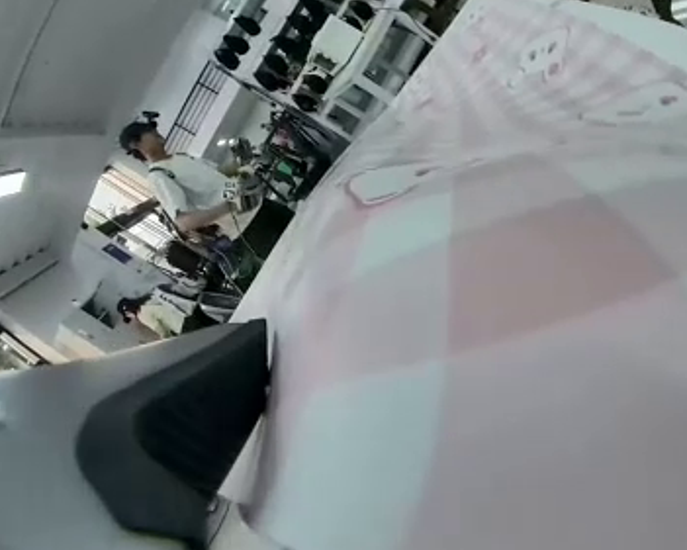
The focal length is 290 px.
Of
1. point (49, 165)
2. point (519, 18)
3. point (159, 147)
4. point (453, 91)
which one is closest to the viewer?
point (519, 18)

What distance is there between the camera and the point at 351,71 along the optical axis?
1455mm

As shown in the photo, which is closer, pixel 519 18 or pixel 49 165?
pixel 519 18

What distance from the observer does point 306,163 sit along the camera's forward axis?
109.54 inches

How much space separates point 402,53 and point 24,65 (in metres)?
3.289

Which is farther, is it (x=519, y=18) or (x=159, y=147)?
(x=159, y=147)

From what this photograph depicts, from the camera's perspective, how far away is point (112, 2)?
129.9 centimetres

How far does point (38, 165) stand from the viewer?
1784 millimetres

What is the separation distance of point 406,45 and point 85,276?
486.5 cm

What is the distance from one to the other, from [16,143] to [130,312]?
71.10 inches

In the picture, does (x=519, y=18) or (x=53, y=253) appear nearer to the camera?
(x=519, y=18)

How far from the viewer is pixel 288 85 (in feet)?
7.490

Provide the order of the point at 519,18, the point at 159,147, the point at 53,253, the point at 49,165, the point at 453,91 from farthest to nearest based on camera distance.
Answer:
the point at 53,253
the point at 49,165
the point at 159,147
the point at 453,91
the point at 519,18

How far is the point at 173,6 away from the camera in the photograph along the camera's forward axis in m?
1.931

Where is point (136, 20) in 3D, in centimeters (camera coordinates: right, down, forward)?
(-203.5, -247.2, 174.3)

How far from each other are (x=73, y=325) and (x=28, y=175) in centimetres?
157.6

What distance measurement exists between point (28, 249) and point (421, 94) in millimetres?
4343

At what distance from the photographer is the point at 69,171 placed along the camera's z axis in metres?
2.394

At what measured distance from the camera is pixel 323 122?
2.435 metres

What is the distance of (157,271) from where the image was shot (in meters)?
4.379

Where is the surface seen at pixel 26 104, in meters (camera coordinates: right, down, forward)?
(-2.465, -1.157, 1.212)

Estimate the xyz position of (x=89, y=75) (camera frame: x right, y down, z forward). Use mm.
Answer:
(-2393, -1766, 1693)

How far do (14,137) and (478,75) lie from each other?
276.2 centimetres
